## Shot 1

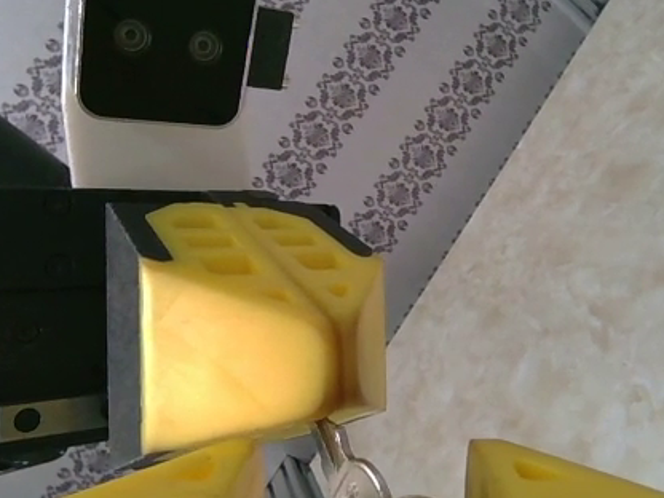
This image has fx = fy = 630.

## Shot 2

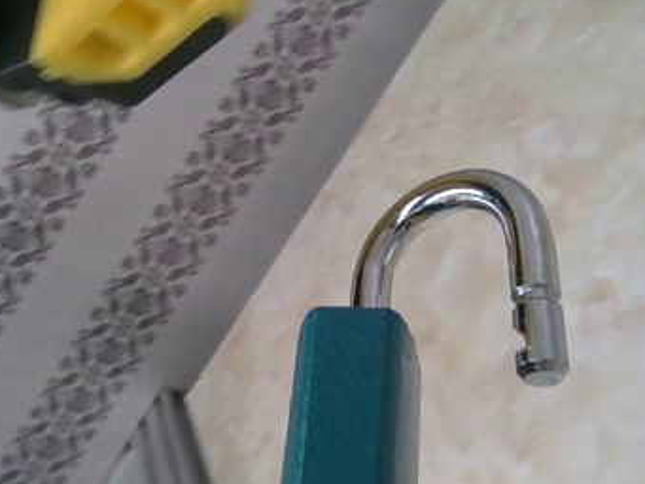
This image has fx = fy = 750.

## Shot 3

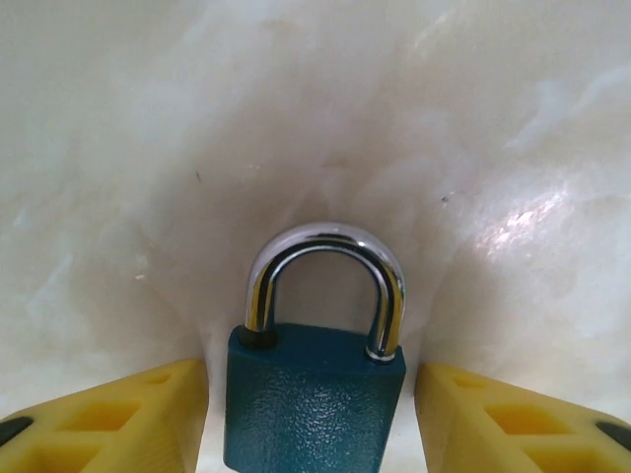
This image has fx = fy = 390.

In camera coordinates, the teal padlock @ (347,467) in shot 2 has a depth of eight centimetres.
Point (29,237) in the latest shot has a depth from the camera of eight centimetres.
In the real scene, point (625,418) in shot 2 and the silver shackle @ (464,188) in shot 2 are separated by twenty-two centimetres, point to point.
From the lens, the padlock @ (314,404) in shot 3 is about eight centimetres away.
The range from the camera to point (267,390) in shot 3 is eight centimetres.
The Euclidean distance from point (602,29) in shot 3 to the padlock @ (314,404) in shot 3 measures nine centimetres.
